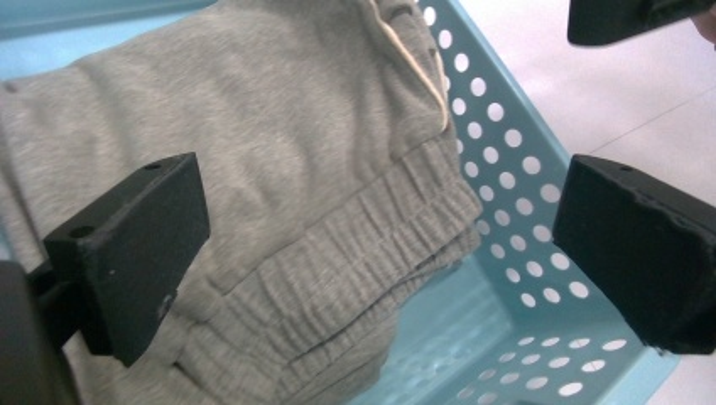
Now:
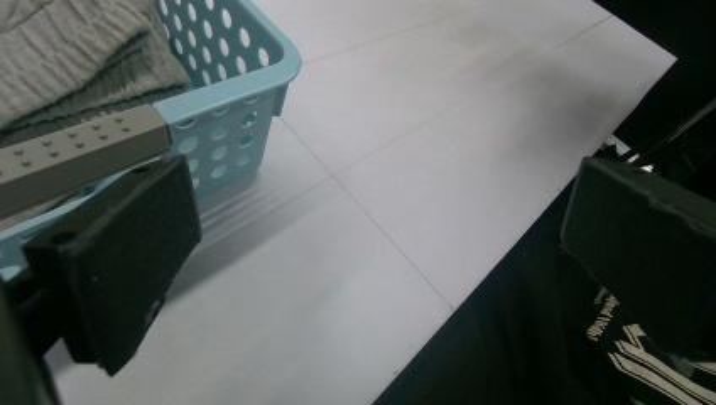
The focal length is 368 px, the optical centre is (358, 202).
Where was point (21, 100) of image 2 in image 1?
[368, 292]
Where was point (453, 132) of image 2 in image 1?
hidden
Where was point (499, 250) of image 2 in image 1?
out of view
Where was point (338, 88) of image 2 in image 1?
hidden
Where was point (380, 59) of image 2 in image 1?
hidden
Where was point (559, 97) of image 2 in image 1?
out of view
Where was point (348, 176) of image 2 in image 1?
hidden
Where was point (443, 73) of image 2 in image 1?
hidden
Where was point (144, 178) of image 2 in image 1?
on the gripper
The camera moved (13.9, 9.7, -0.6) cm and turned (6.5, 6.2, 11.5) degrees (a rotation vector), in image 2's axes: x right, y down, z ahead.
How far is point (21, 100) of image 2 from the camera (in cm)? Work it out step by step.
In image 1: (368, 292)
Lens distortion: small
Without the rotation = (368, 292) rotated by (-6.5, -6.2, -11.5) degrees = (351, 338)
Disparity in x = 351 − 21 = 330 px
Pixels from centre = 351 − 358 = -7 px
Depth = (focal length × move right − pixels from centre × move ahead) ÷ disparity = (368 × 13.9 − (-7) × (-0.6)) ÷ 330 = (5115.2 − 4.2) ÷ 330 = 5111 ÷ 330 = 15.5 cm
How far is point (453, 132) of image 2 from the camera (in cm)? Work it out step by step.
In image 1: hidden, so can't triangulate
Estimated depth ≈ 28.8 cm
